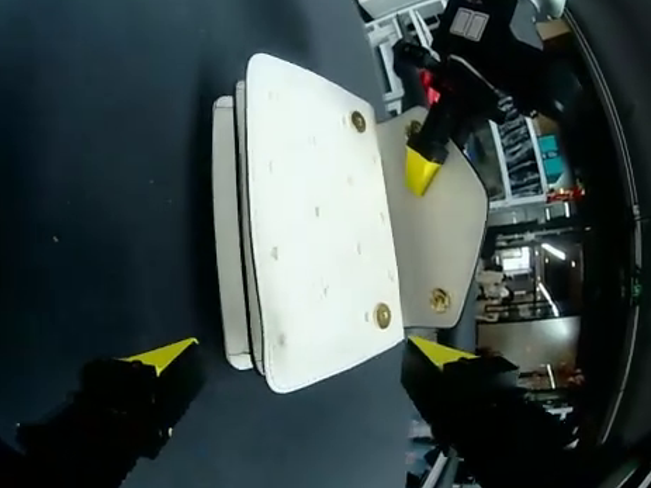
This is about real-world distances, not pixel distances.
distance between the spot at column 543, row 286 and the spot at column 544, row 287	4 cm.
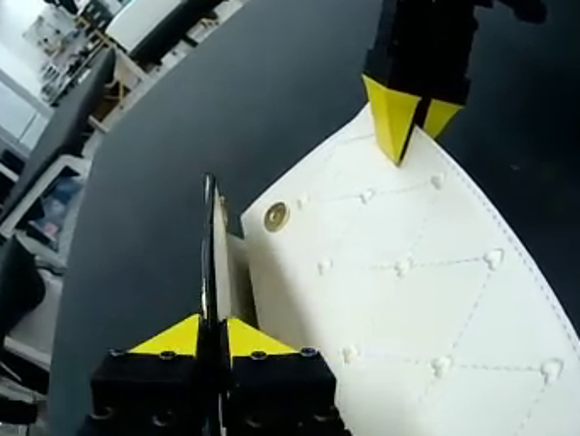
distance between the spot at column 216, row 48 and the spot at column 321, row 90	36 cm.
